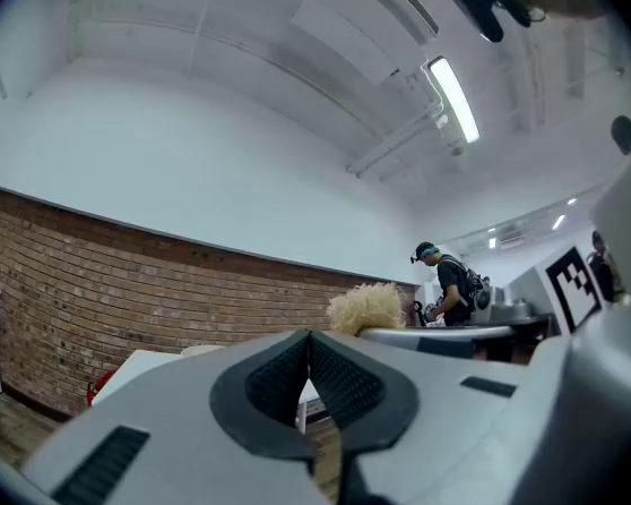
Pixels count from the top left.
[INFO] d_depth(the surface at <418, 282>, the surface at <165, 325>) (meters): 1.99
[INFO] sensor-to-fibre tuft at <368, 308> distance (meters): 0.12
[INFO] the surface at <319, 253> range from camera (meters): 1.53
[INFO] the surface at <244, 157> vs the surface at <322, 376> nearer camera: surface at <322, 376>
